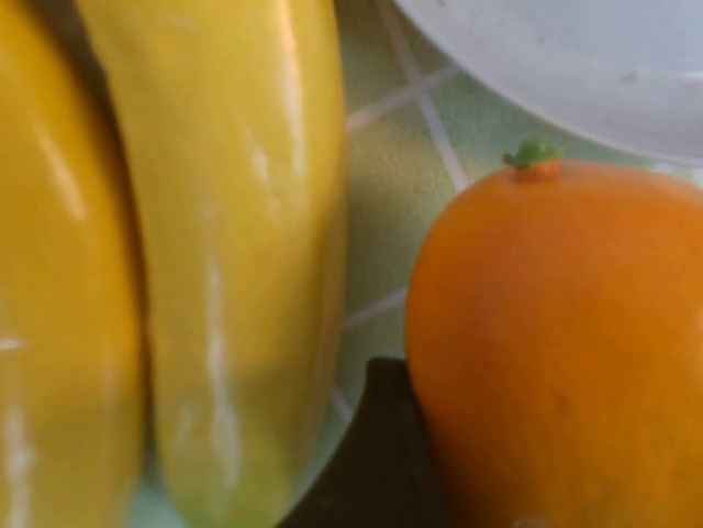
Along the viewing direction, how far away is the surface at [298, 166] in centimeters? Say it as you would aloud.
ten centimetres
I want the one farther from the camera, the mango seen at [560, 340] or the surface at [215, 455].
the surface at [215, 455]
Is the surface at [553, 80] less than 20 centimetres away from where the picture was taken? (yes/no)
yes
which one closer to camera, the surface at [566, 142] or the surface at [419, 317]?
the surface at [419, 317]
